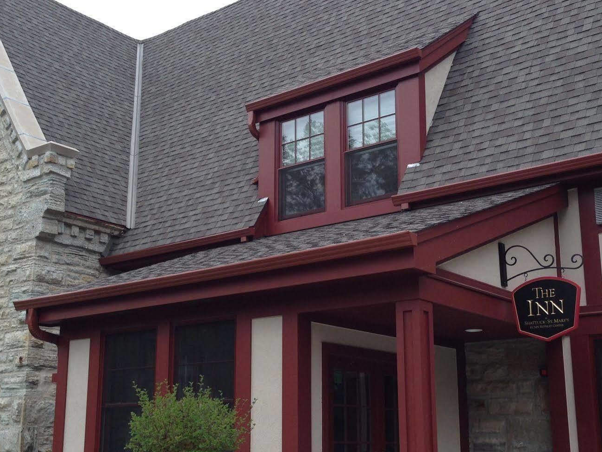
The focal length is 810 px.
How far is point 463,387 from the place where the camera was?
982 centimetres

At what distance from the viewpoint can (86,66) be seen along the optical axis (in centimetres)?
1653

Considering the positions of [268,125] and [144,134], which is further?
[144,134]

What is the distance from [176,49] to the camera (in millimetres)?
17721

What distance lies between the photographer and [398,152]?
10591mm

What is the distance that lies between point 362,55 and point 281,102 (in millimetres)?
1597

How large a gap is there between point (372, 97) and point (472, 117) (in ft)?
4.66

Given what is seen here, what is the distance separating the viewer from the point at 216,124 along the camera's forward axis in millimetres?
14344

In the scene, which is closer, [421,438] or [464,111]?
[421,438]

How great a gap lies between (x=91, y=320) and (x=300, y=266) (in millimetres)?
3514

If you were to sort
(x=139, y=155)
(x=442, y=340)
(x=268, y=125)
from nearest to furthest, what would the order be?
(x=442, y=340) < (x=268, y=125) < (x=139, y=155)

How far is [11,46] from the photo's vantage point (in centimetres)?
1500

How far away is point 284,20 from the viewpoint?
15.5 m

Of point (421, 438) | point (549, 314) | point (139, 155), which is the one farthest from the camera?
point (139, 155)

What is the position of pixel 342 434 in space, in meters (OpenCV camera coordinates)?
(0.44, 2.23, 8.56)

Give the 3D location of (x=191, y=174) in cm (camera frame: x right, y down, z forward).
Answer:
(-186, -88, 1372)

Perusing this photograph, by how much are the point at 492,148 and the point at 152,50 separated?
1092 centimetres

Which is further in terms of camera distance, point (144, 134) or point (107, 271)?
point (144, 134)

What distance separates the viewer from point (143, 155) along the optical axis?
15.2 meters

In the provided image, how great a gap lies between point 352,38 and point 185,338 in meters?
6.27

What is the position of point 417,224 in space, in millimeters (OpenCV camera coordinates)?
(1061, -11, 7419)

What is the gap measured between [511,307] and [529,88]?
3153mm

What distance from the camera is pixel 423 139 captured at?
10.5m
